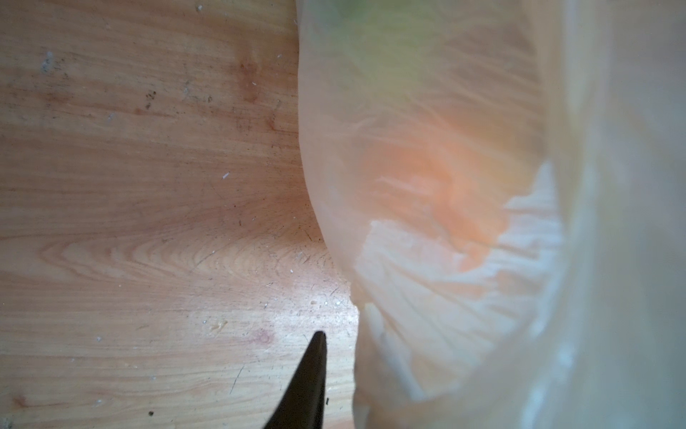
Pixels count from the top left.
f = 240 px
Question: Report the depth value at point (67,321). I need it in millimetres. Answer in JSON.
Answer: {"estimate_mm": 142}

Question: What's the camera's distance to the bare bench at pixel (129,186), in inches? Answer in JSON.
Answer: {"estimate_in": 5.8}

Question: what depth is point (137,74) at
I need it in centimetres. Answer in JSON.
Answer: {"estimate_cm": 14.6}

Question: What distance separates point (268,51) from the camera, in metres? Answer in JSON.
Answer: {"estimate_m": 0.166}

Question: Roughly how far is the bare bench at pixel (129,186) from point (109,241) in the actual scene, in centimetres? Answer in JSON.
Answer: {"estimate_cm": 3.3}

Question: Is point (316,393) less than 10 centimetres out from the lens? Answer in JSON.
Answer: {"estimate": true}

